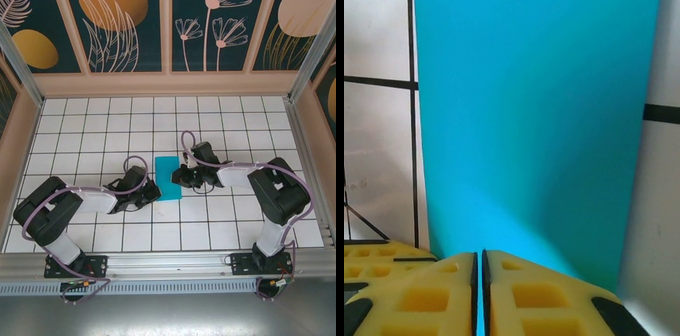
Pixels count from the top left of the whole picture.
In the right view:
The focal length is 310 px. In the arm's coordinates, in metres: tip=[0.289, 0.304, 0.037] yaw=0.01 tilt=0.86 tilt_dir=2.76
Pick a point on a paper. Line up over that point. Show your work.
Paper: pixel (536, 105)
Going straight down, the gripper lands at: (530, 240)
Gap right in the image ~ 0.002 m
Gap up in the image ~ 0.049 m
Image right, in the arm's axes = (cos(yaw), sin(yaw)) = (cos(0.01), sin(0.01)) = (1.000, 0.010)
Image up, in the arm's axes = (-sin(yaw), cos(yaw)) = (-0.010, 1.000)
Move = gap right * image right + gap up * image up = 0.002 * (1.000, 0.010) + 0.049 * (-0.010, 1.000) = (0.002, 0.049) m
New position = tip + move = (0.289, 0.304) + (0.002, 0.049) = (0.291, 0.353) m
Length of the move = sqrt(0.002**2 + 0.049**2) = 0.049 m
Already lined up (within 0.02 m)? 0.049 >= 0.02, so no
